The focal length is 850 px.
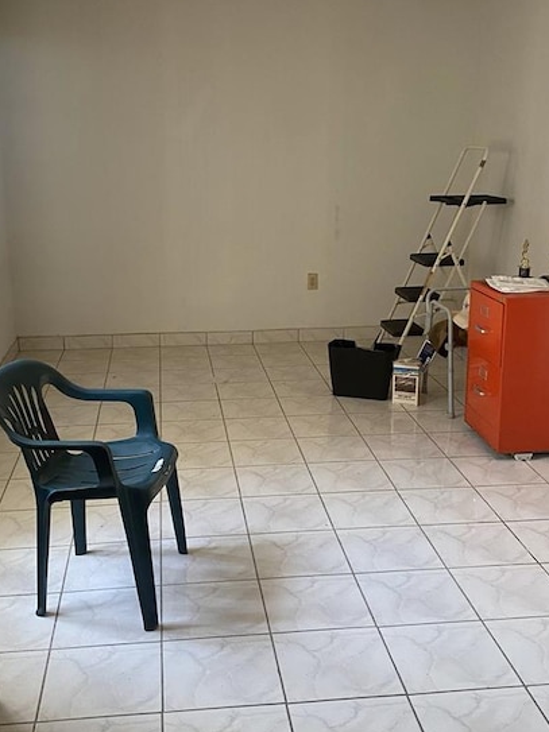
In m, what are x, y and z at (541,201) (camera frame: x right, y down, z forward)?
(1.38, -0.85, 4.41)

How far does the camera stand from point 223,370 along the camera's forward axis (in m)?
4.94

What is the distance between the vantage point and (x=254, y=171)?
5.20 meters

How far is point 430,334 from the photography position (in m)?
4.80

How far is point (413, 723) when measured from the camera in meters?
2.07

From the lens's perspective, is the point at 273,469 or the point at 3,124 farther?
the point at 3,124

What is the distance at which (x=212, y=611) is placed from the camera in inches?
99.5

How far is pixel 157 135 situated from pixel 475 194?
1.97 metres

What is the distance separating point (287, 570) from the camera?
2751 millimetres

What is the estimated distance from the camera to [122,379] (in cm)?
477

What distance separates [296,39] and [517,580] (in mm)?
3574

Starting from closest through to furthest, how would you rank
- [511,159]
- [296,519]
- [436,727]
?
[436,727]
[296,519]
[511,159]

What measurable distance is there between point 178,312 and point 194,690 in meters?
3.45

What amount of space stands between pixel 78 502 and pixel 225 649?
69 cm

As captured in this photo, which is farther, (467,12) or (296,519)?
(467,12)

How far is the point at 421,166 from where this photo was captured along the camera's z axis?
5.31m

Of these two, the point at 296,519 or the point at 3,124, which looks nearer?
the point at 296,519

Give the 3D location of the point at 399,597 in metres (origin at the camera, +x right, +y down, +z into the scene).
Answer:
(0.38, 0.70, 2.60)

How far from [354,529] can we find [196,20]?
332 centimetres

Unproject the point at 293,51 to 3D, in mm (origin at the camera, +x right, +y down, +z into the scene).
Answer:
(113, -1894, 5052)

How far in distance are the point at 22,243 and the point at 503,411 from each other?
310 centimetres

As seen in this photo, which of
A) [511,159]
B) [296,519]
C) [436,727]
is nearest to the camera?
[436,727]

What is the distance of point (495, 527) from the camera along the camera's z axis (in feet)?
10.0
